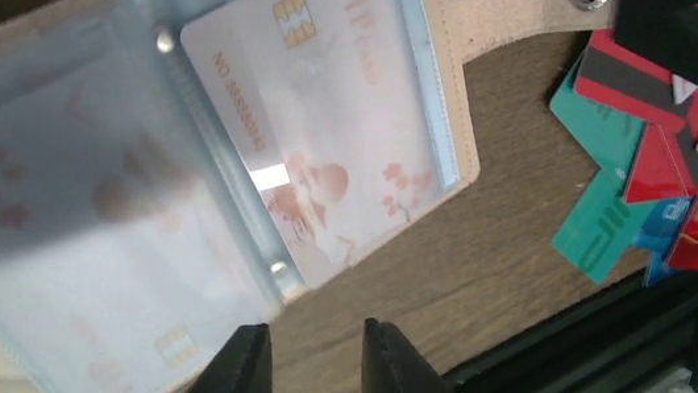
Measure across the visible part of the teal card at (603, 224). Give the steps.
Actual size ≈ 3.8 cm
Opposite edges: (575, 265), (621, 198)
Apparent size = √((621 - 575)² + (265 - 198)²) = 81 px
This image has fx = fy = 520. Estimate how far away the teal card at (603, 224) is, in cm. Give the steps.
Depth = focal length · actual size / apparent size = 520 · 3.8 / 81 = 24.4 cm
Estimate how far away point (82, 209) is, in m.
0.11
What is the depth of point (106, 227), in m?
0.12
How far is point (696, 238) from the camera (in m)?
0.28
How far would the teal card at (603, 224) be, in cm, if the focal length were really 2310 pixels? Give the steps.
Depth = focal length · actual size / apparent size = 2310 · 3.8 / 81 = 108.4 cm
